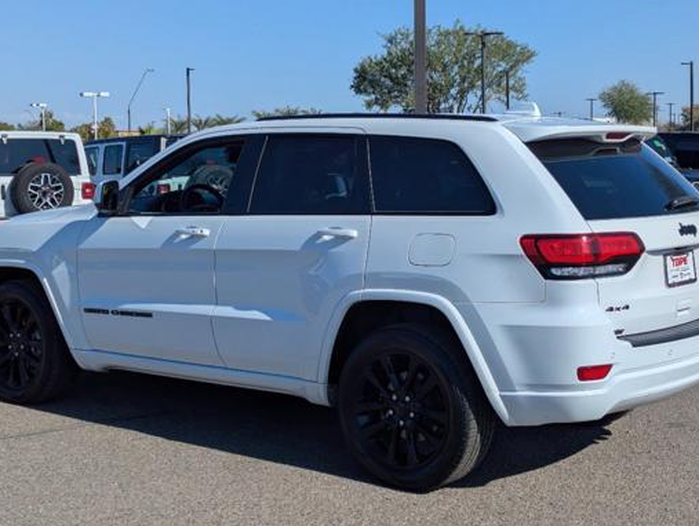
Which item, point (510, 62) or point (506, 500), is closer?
point (506, 500)

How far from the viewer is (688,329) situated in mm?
4822

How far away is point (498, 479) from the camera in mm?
5006

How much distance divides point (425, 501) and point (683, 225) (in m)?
1.82

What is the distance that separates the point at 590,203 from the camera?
460 cm

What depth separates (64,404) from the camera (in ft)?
21.7

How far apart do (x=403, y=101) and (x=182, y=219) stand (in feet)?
154

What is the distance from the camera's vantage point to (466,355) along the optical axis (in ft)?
15.3

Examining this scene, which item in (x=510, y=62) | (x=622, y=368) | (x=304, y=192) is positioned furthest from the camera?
(x=510, y=62)

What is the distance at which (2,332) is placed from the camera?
6.68 metres

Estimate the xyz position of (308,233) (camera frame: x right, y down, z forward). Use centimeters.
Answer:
(-21, -15, 510)

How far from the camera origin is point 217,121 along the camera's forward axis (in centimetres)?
5948

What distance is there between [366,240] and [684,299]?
1554 millimetres

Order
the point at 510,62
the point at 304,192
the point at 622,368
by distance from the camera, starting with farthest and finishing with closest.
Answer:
the point at 510,62, the point at 304,192, the point at 622,368

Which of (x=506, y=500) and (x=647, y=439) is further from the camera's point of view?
(x=647, y=439)

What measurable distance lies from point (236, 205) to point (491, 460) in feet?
6.36

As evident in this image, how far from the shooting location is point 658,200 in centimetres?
492

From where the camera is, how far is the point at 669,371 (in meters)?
4.67

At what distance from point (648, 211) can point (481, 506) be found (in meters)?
1.60

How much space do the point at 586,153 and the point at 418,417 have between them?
5.04 feet

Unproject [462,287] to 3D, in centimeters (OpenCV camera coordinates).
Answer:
(52, 11, 457)

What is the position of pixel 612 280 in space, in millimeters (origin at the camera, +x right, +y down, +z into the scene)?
(1168, 76, 4436)

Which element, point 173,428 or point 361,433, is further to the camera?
point 173,428
